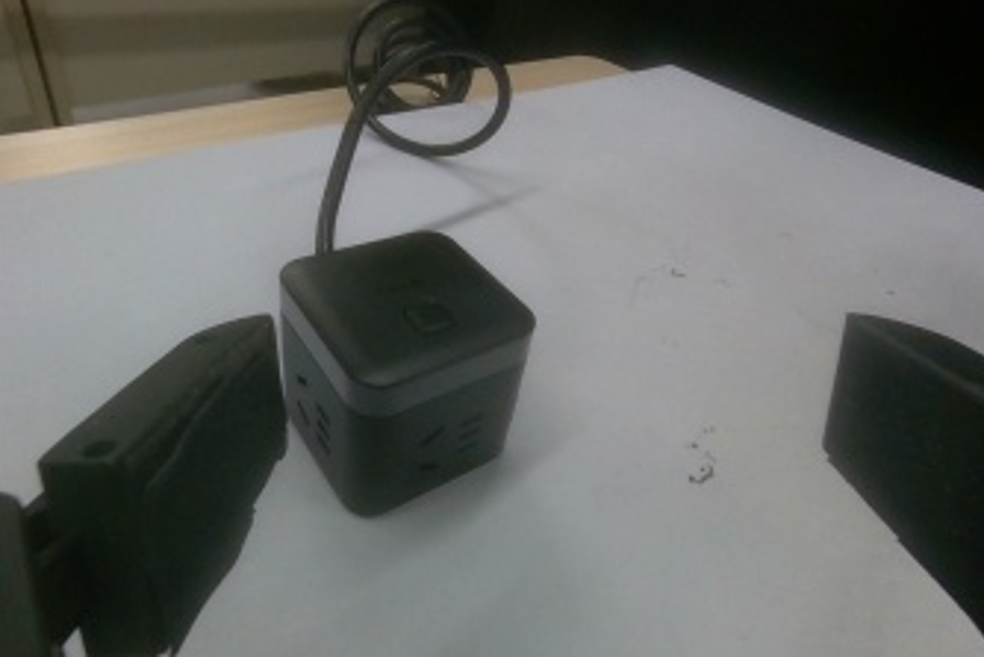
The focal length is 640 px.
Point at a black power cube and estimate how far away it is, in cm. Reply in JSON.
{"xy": [408, 328], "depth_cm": 17.4}
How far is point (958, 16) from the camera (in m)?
0.566
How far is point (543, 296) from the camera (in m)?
0.294
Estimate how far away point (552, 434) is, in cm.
22.8
